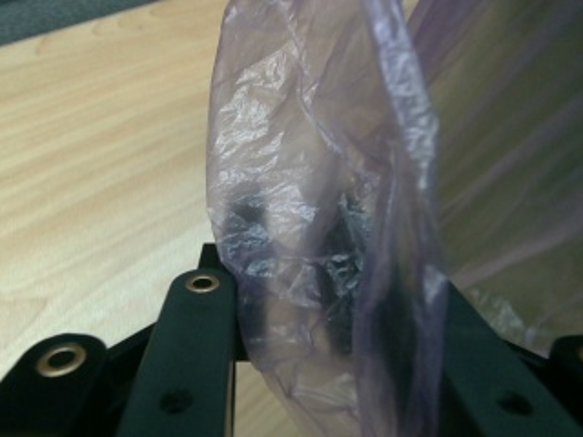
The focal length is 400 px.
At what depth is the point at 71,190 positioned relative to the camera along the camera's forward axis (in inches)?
7.82

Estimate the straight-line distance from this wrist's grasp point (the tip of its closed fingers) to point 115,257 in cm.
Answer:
11.1

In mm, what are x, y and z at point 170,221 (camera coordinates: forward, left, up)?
(201, 63, -1)

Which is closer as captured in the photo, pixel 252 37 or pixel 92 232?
pixel 252 37

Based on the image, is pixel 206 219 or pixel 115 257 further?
pixel 206 219

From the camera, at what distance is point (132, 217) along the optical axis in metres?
0.20

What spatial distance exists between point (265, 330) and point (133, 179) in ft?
0.53

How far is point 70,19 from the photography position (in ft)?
4.04

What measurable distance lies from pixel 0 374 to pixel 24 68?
0.625 ft

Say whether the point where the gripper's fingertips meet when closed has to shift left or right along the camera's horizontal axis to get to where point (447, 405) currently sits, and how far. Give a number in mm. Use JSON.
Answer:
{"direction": "right", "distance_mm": 21}

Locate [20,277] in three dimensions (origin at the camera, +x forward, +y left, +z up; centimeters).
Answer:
(17.0, 12.4, -2.7)

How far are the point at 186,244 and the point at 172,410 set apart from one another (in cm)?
15.4

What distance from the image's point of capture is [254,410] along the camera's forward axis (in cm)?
16.2

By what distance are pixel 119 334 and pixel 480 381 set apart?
0.501ft

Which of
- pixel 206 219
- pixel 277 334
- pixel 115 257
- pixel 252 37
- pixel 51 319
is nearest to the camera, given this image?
pixel 277 334

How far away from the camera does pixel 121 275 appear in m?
0.18

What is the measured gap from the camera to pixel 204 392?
0.05 m

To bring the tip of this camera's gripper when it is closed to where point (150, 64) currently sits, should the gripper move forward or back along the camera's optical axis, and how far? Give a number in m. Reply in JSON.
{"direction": "forward", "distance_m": 0.148}

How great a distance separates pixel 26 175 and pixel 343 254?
0.19 m

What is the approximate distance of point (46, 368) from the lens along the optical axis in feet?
0.17

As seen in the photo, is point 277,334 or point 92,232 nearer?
point 277,334

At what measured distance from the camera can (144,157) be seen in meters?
0.22

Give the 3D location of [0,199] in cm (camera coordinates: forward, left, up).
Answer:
(18.8, 14.8, 1.0)

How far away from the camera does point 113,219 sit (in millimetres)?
195

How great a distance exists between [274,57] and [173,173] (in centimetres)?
12.2

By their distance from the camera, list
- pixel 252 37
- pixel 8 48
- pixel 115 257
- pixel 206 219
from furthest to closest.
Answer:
pixel 8 48, pixel 206 219, pixel 115 257, pixel 252 37

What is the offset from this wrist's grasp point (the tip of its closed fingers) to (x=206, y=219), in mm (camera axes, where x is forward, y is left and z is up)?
(92, 44, 7)
